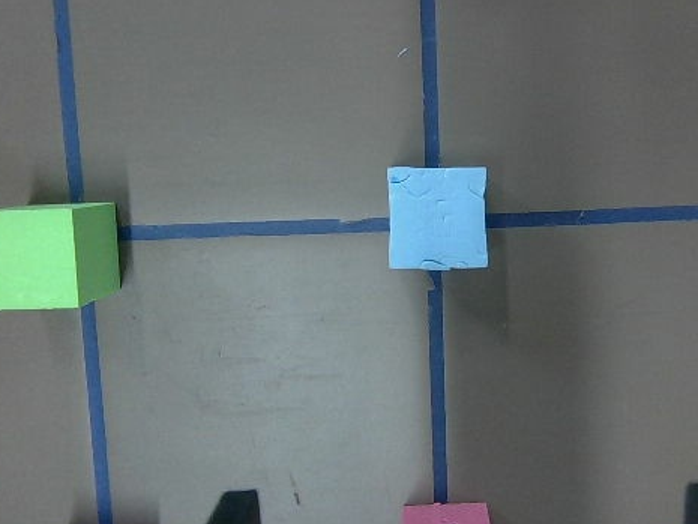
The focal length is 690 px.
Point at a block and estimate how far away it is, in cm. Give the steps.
Position in the image: (44, 255)
Edge pixels: (43, 206), (50, 308)
Size in pixels = √((50 − 43)² + (308 − 206)²) = 102 px
True size ≈ 6.0 cm
Distance from the camera = focal length × true size ÷ size in pixels = 690 × 6.0 ÷ 102 = 40.6 cm
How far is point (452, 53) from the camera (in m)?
0.458
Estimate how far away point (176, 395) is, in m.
0.483
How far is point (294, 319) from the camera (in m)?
0.477
